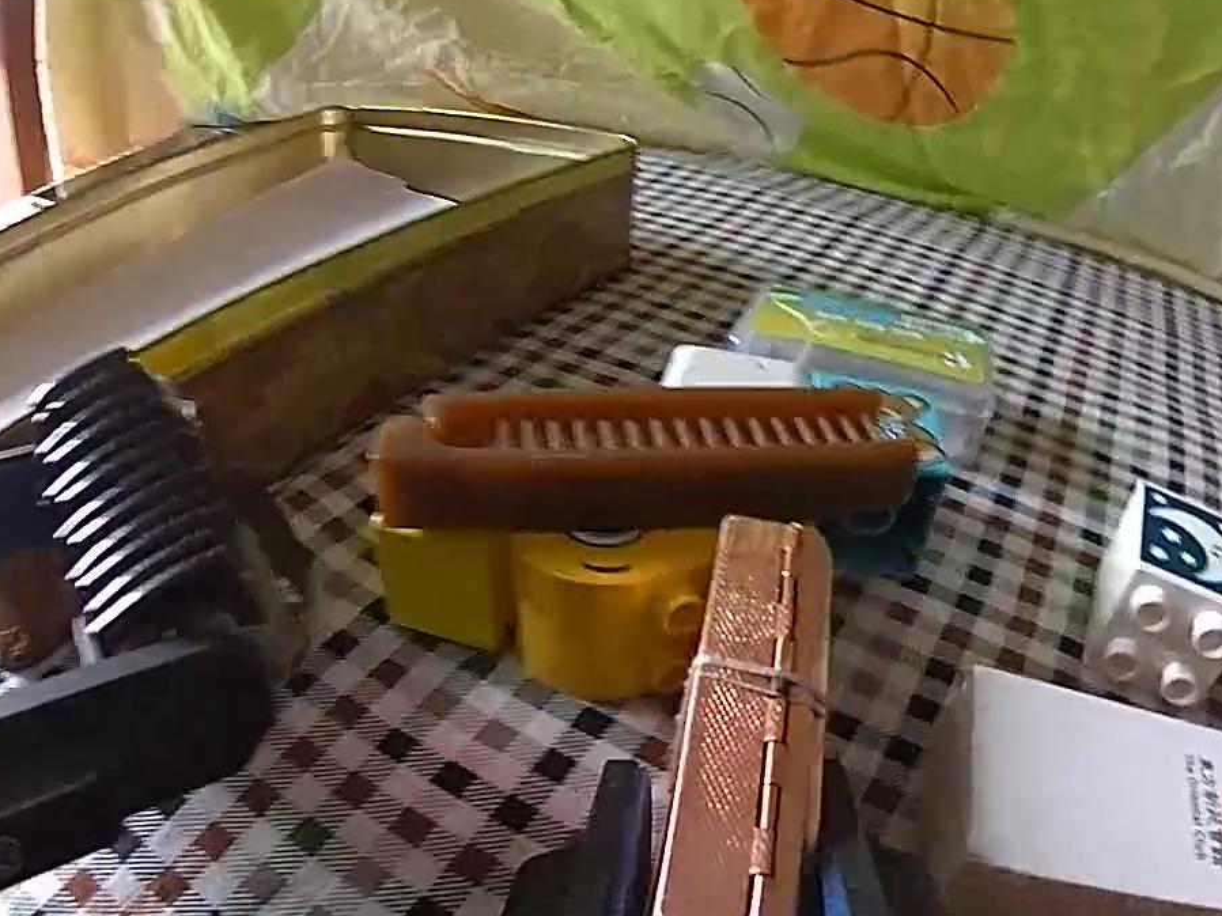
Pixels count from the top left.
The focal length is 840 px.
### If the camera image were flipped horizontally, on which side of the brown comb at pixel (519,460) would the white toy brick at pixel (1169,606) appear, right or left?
left

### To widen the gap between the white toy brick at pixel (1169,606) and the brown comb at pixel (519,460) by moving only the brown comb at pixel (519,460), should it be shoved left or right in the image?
left

